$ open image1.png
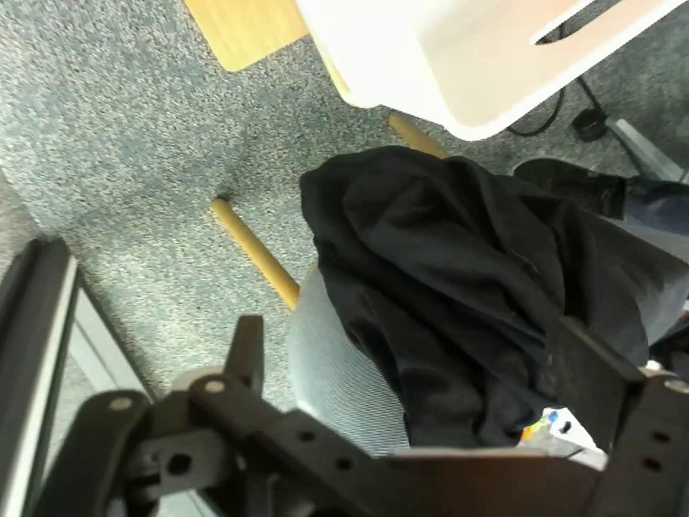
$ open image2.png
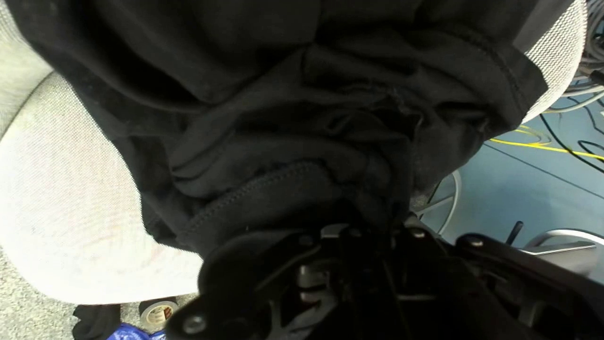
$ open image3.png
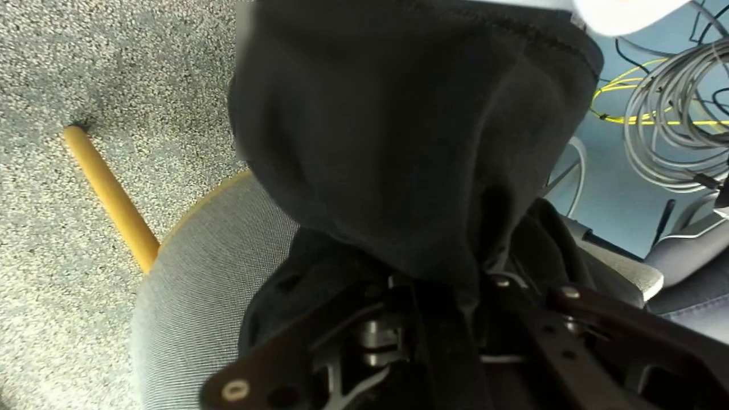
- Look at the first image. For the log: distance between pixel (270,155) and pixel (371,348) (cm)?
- Approx. 73.6 cm.
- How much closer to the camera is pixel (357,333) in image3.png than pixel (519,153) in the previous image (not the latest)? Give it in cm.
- 128.5 cm.
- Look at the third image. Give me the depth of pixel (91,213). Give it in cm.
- Approx. 80.8 cm.
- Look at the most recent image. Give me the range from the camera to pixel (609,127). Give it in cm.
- Approx. 150.9 cm.
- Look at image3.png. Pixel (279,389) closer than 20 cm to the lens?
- Yes.
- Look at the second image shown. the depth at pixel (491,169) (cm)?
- Approx. 147.5 cm.
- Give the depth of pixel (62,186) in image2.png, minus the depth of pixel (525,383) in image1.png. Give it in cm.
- 6.2 cm.
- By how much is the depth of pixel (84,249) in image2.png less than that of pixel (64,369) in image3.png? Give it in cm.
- 45.4 cm.
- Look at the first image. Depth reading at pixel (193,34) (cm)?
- Approx. 93.1 cm.
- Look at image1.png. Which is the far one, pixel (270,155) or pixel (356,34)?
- Pixel (270,155).
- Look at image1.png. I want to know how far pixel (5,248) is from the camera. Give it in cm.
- Approx. 95.2 cm.
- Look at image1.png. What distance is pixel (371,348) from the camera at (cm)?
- Approx. 41.6 cm.
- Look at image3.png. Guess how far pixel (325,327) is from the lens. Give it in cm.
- Approx. 10.4 cm.
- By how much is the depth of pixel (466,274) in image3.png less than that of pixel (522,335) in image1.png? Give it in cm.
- 23.9 cm.
